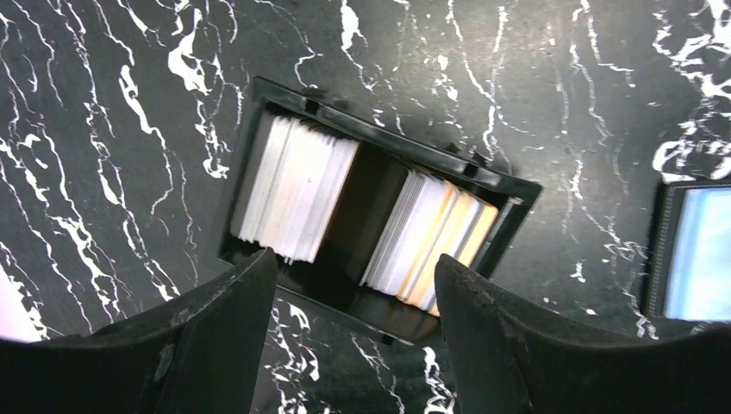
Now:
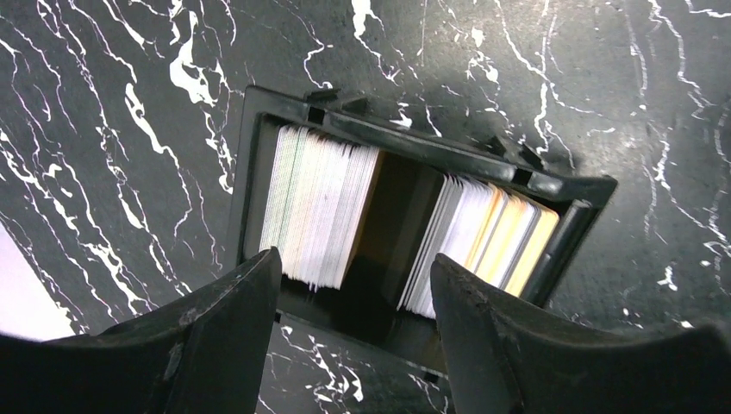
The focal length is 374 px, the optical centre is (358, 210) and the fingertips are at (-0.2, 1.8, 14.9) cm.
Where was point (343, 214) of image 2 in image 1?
[322, 197]
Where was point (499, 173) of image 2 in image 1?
[453, 167]
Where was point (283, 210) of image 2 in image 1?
[268, 190]
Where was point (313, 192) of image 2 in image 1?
[298, 175]
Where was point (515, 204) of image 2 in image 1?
[464, 199]
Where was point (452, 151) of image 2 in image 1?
[418, 145]
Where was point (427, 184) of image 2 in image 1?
[394, 176]
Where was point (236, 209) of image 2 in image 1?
[227, 189]
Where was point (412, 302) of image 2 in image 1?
[374, 279]
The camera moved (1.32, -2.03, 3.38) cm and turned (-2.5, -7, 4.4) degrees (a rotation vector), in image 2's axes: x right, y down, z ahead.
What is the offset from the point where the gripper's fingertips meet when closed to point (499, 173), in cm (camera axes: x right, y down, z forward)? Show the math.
Match in image 1: (453, 167)
Lens distortion: small
Without the rotation = (453, 167) rotated by (2.5, 7, -4.4) degrees = (500, 139)
Parallax in y = 139 − 173 = -34 px
Pixels from centre = 139 − 210 = -71 px
Depth = (focal length × move down − pixels from centre × move ahead) / parallax = (374 × (-2.03) − (-71) × 3.38) / (-34) = (-759.22 − (-239.98)) / (-34) = -519.24 / (-34) = 15.3 cm
Right of the camera = (x − centre x) × depth / focal length = (499 − 358) × 15.3 / 374 = 5.8 cm
Down from the camera = (y − centre y) × depth / focal length = (173 − 210) × 15.3 / 374 = -1.5 cm
From the fingertips = (right, down, depth) − fingertips = (5.8, -1.5, 15.3) − (-0.2, 1.8, 14.9) = (6.0, -3.3, 0.4) cm
Between the fingers? no
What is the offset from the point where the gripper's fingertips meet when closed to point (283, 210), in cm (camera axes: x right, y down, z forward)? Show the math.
Match in image 1: (268, 190)
Lens distortion: small
Without the rotation = (268, 190) rotated by (2.5, 7, -4.4) degrees = (313, 179)
Parallax in y = 179 − 210 = -31 px
Pixels from centre = 179 − 210 = -31 px
Depth = (focal length × move down − pixels from centre × move ahead) / parallax = (374 × (-2.03) − (-31) × 3.38) / (-31) = (-759.22 − (-104.78)) / (-31) = -654.44 / (-31) = 21.1 cm
Right of the camera = (x − centre x) × depth / focal length = (283 − 358) × 21.1 / 374 = -4.2 cm
Down from the camera = (y − centre y) × depth / focal length = (210 − 210) × 21.1 / 374 = 0.0 cm
From the fingertips = (right, down, depth) − fingertips = (-4.2, 0.0, 21.1) − (-0.2, 1.8, 14.9) = (-4.0, -1.8, 6.2) cm
Between the fingers? no
